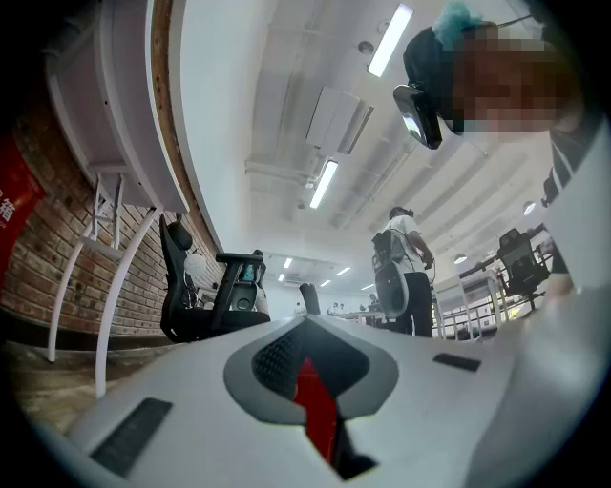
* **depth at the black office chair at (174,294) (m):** 0.52
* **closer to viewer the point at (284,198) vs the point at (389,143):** point at (389,143)
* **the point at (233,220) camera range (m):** 2.26
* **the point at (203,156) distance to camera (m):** 1.01
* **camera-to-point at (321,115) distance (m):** 1.53
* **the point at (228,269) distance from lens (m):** 0.64
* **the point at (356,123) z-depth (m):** 1.67
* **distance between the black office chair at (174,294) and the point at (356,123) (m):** 2.68
